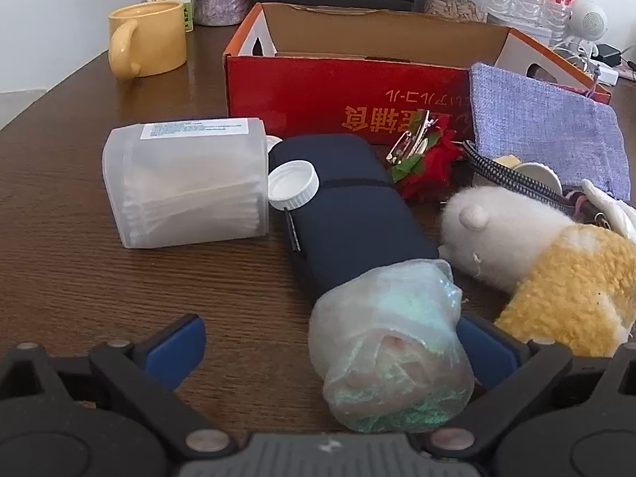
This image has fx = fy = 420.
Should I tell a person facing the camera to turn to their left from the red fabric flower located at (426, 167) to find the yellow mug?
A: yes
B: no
B
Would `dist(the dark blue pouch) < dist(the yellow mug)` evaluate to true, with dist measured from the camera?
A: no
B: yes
B
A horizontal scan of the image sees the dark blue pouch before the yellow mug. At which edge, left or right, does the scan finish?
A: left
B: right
A
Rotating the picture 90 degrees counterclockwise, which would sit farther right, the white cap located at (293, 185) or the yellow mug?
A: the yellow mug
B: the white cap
B
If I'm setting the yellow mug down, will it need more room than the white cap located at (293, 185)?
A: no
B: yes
B
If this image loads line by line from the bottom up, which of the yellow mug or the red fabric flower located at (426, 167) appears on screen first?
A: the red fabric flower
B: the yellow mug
A
